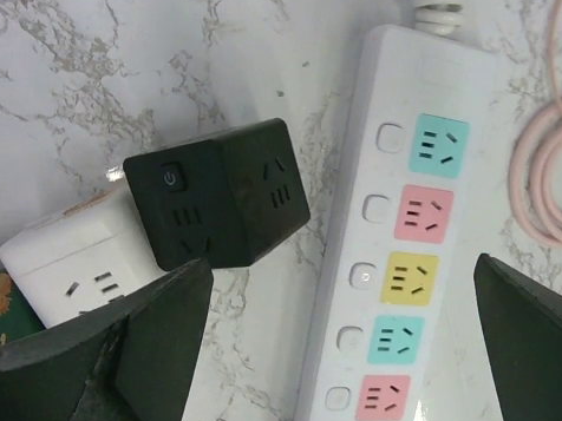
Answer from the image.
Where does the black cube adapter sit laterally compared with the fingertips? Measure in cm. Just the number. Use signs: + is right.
-5.2
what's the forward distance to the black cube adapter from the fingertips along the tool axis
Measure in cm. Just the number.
5.0
